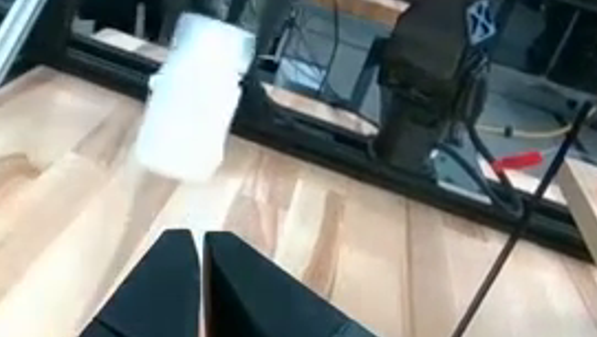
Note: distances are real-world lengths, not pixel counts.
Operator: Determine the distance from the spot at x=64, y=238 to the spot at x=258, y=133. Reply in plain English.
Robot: I'd say 27.8 centimeters.
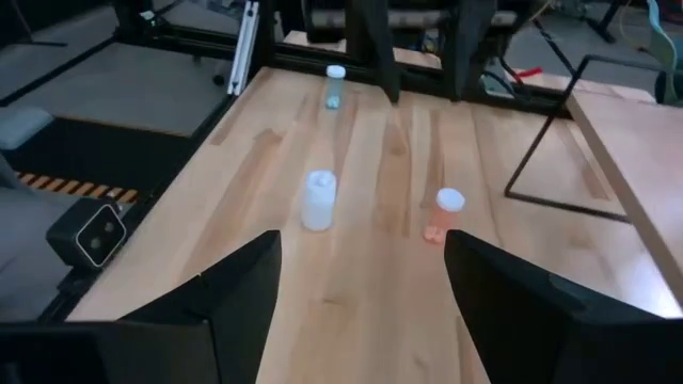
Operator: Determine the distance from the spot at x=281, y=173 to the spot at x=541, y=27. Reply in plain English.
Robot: I'd say 403.0 centimeters.
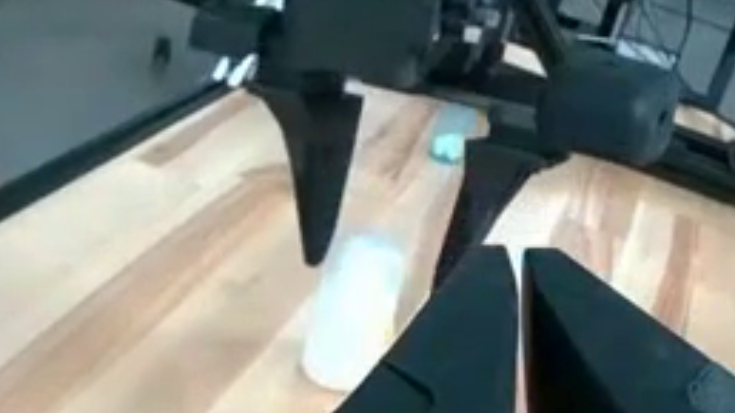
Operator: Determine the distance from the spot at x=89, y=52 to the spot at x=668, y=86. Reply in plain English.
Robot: I'd say 255.0 centimeters.
